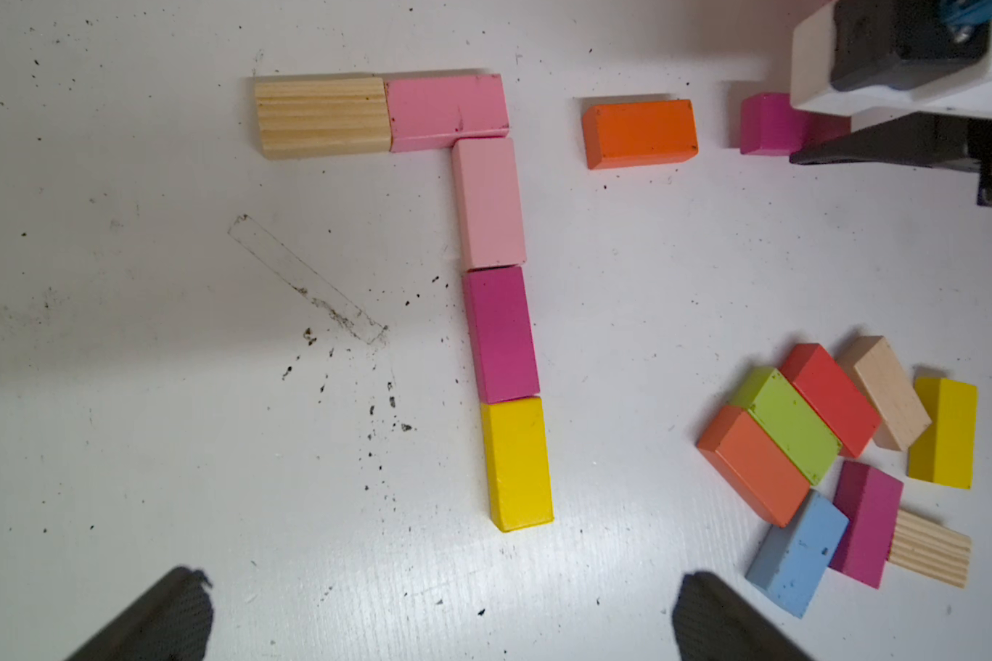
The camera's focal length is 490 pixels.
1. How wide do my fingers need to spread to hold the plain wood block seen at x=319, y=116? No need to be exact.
3cm
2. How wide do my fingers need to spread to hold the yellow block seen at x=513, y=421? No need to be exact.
3cm
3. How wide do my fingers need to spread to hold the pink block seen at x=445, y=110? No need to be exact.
3cm
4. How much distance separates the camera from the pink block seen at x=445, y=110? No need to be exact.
24cm
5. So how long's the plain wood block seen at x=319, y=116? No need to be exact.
6cm
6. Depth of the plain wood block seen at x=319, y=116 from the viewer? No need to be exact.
23cm
